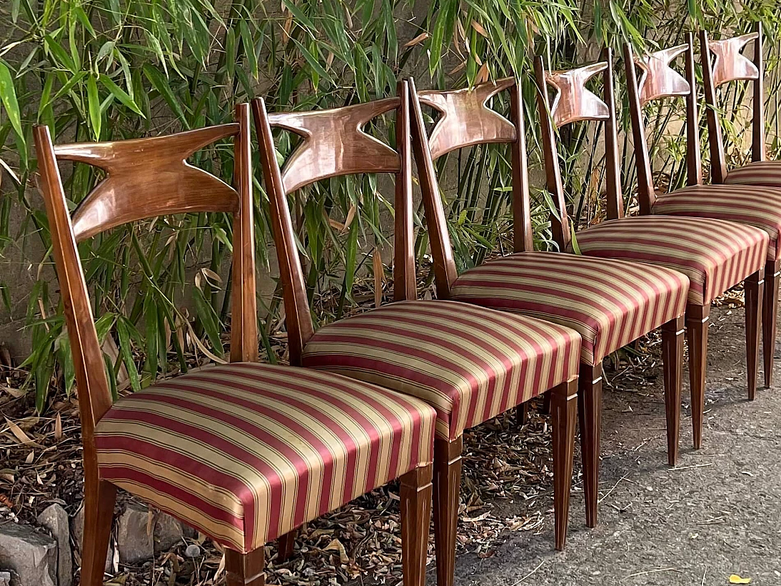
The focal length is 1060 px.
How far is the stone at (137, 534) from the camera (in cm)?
224.0
